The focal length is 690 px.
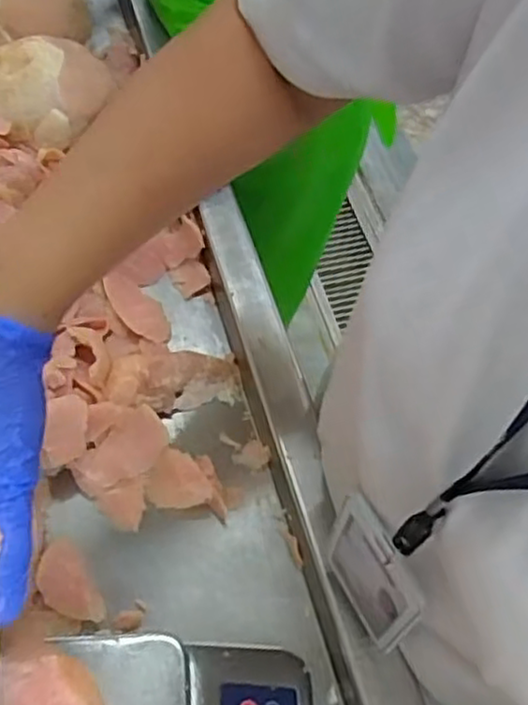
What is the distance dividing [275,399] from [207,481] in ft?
0.26

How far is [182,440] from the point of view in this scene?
21.92 inches

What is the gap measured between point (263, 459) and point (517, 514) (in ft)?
0.99

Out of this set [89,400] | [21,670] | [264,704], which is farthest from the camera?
[89,400]

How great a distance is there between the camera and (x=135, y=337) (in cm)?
59.1

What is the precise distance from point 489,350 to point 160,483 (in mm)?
340

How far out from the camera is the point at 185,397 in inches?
22.46

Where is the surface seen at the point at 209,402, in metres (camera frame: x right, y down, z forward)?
(-0.046, 0.039, 0.574)

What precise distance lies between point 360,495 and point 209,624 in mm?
188

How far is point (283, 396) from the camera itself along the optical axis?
21.61 inches

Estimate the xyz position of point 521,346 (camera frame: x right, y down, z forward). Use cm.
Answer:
(8.7, -0.3, 24.3)

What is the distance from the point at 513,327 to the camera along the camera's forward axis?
0.800 feet

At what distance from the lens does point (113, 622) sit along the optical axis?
49.5 cm

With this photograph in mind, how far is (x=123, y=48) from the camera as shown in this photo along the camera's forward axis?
2.460 ft

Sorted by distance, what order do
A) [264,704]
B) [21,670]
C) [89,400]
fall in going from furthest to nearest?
1. [89,400]
2. [264,704]
3. [21,670]

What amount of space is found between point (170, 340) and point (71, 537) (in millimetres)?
178

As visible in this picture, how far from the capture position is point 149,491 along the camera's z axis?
539mm

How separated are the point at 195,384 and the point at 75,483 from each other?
0.12 m

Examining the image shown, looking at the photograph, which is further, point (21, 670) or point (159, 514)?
point (159, 514)

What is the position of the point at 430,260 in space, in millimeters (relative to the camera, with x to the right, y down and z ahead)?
(67, -38, 282)

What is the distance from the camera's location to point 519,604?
10.51 inches

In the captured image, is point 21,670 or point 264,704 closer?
point 21,670

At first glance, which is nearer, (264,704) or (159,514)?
(264,704)
